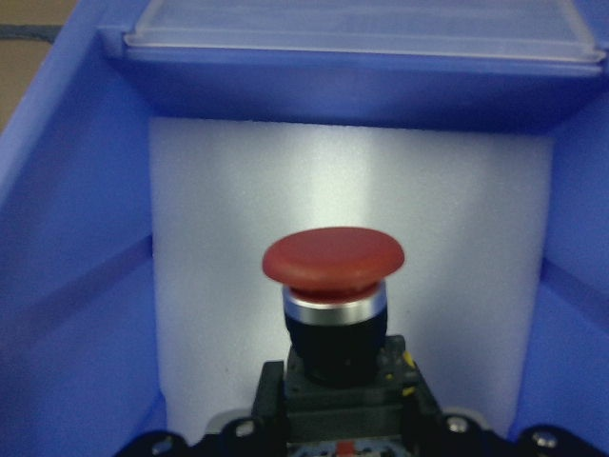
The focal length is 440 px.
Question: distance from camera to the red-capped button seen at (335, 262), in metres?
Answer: ~0.136 metres

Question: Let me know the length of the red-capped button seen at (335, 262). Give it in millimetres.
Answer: ~46 millimetres

